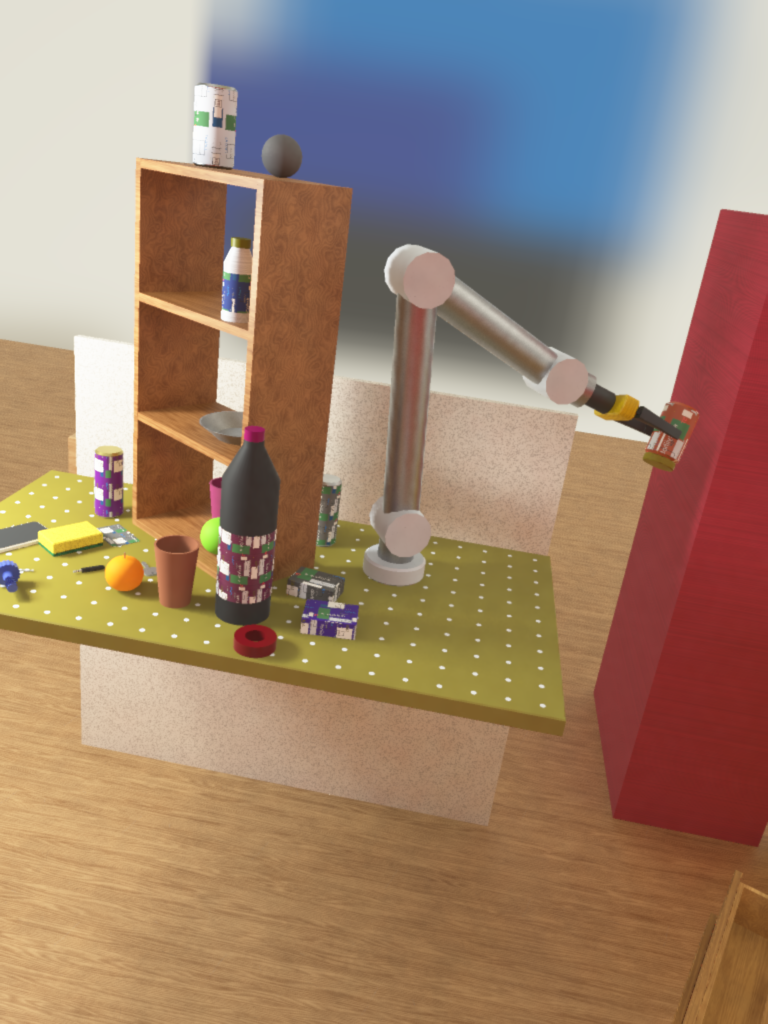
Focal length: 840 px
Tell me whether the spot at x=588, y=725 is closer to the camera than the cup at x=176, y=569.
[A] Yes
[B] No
[B] No
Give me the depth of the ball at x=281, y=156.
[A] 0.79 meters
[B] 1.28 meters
[B] 1.28 meters
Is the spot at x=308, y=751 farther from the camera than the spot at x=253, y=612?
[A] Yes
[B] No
[A] Yes
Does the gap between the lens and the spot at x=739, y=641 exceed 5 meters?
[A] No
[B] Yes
[A] No
